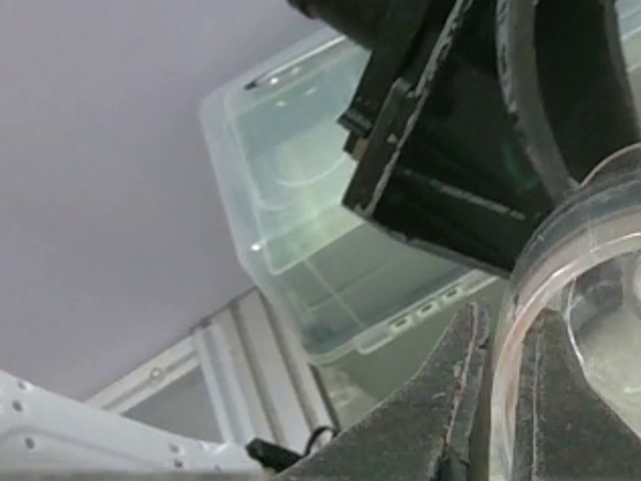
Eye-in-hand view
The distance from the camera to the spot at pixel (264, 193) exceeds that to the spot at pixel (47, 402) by 143 mm.
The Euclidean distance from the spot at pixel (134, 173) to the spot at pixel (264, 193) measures 181 mm.
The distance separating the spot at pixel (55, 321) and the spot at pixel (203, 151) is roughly 200 mm.
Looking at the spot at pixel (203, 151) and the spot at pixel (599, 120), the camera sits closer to the spot at pixel (599, 120).
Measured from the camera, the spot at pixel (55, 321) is 815 mm away.
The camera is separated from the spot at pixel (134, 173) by 740 mm.
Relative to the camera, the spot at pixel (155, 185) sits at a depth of 754 mm.
